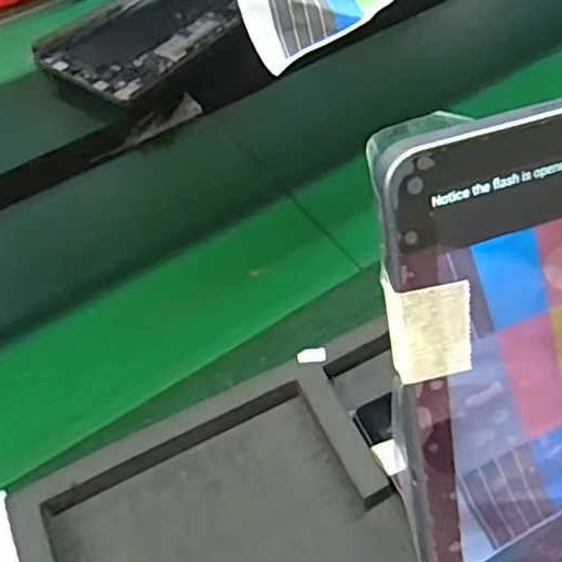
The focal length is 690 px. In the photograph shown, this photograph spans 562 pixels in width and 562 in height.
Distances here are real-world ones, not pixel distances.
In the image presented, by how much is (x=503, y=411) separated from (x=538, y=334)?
0.022 metres

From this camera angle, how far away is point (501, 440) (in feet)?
0.580

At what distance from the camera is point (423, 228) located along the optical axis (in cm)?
14.4

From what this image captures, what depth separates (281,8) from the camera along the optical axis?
14.14 inches

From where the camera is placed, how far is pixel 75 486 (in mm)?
492

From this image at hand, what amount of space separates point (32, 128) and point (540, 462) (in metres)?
0.821

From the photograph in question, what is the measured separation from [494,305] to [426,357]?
20 mm

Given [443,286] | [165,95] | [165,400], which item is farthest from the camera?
[165,95]

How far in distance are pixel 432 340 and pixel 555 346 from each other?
3.7 cm

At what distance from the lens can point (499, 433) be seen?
0.175 meters

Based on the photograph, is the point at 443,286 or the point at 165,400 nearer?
the point at 443,286

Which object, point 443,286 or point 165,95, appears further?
point 165,95

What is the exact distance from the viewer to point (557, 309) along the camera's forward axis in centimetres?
16.3

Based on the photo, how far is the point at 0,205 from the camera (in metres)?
0.758

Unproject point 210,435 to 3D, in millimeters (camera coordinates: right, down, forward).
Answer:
(-49, 114, 520)

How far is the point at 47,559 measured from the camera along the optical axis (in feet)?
1.495

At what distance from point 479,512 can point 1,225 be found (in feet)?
2.184

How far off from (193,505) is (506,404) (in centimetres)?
35.9

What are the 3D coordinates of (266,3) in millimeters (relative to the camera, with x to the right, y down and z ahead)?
(-5, -140, 355)

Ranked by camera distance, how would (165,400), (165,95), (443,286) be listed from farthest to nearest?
(165,95) > (165,400) > (443,286)

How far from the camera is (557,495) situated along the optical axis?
193 mm

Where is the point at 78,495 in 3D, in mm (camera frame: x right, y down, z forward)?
(-135, 147, 491)
